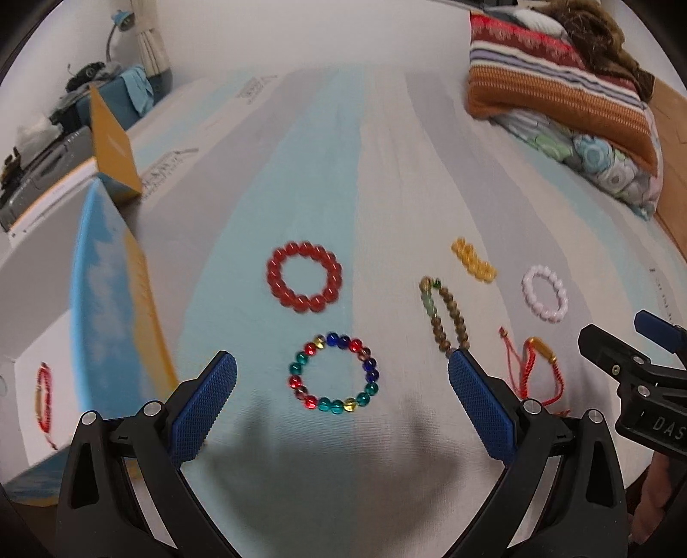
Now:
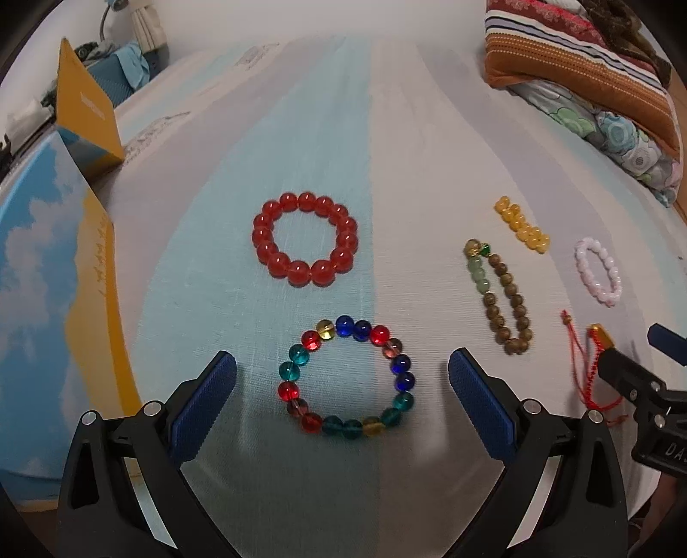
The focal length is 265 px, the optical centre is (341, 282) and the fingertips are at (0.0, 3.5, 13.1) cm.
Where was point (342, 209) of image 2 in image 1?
[331, 256]
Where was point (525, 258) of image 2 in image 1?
[472, 287]
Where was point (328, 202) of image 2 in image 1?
[321, 250]
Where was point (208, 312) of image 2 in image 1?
[236, 331]
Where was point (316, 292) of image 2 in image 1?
[313, 316]
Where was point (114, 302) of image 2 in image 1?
[157, 321]
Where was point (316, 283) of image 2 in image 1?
[313, 310]
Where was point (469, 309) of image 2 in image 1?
[420, 328]
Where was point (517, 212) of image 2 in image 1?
[470, 250]
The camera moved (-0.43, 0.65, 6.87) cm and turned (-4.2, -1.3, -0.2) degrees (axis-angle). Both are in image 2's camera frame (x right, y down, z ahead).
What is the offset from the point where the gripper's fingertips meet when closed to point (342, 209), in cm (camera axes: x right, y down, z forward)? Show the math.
Match in image 1: (331, 256)
Lens distortion: small
With the camera's turn undone = (331, 256) rotated by (4.2, 1.3, 0.2) degrees = (337, 236)
Parallax in y = 236 - 209 = 27 px
Pixels from centre = 236 - 282 = -46 px
Depth = (focal length * move down - pixels from centre * move ahead) / parallax = (265 * 0.65 - (-46) * 6.87) / 27 = (172.25 - (-316.02)) / 27 = 488.27 / 27 = 18.1 cm
Right of the camera = (x - centre x) * depth / focal length = (342 - 341) * 18.1 / 265 = 0.1 cm
Down from the camera = (y - centre y) * depth / focal length = (209 - 282) * 18.1 / 265 = -5.0 cm
From the fingertips = (right, down, depth) - fingertips = (0.1, -5.0, 18.1) - (0.0, 3.5, 13.1) = (0.1, -8.5, 5.0) cm
Would the fingertips close on that exact spot? no
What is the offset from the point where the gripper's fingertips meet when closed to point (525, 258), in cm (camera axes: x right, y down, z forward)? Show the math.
Match in image 1: (472, 287)
Lens distortion: too large to triangulate
Depth ≈ 15.9 cm
Right of the camera ≈ 13.5 cm
Down from the camera ≈ -1.8 cm
From the fingertips = (right, down, depth) - fingertips = (13.5, -1.8, 15.9) - (0.0, 3.5, 13.1) = (13.5, -5.3, 2.8) cm
Would the fingertips close on that exact spot? no
